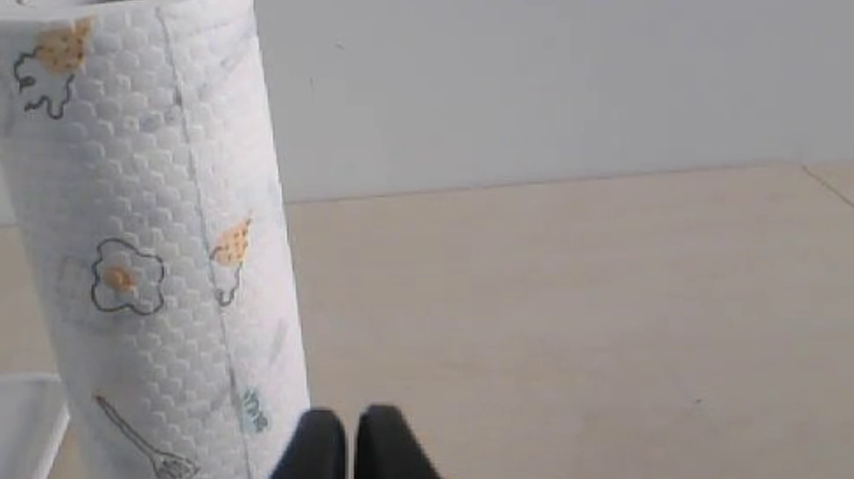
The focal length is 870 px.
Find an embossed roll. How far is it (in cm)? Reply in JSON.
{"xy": [122, 81], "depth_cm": 22.2}
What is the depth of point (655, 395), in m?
0.453
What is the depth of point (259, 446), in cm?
28.3
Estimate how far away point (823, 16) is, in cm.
64.6
